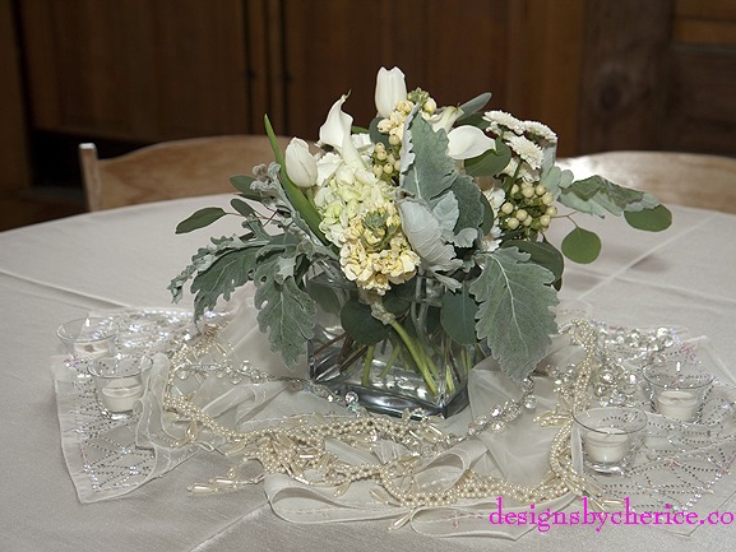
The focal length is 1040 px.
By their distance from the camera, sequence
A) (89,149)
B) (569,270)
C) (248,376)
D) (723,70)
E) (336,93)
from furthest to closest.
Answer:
(336,93) > (723,70) > (89,149) > (569,270) > (248,376)

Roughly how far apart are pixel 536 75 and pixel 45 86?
2166 mm

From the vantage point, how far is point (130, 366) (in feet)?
3.46

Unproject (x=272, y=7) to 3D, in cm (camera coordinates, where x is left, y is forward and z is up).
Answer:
(33, 363, 94)

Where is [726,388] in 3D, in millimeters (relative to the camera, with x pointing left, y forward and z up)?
(-359, 1035, -112)

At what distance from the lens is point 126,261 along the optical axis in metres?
1.44

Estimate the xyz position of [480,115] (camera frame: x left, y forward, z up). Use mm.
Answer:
(-106, 983, 152)

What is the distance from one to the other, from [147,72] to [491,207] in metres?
3.35

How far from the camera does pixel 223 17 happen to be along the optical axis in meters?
3.74

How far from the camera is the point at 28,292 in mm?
1324

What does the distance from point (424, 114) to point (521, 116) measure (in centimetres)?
251

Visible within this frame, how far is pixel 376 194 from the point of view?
33.9 inches

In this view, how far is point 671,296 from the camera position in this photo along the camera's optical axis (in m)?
1.32

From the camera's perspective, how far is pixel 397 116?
888mm

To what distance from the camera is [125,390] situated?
101 cm

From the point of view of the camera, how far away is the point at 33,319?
1.24m

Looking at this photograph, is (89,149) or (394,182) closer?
(394,182)

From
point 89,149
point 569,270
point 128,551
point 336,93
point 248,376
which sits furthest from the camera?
point 336,93

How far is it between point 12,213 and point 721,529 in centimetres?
376

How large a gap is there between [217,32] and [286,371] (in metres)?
2.93

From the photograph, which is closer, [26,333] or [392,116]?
[392,116]

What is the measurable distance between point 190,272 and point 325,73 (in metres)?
2.79

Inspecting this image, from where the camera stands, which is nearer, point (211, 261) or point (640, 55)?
point (211, 261)
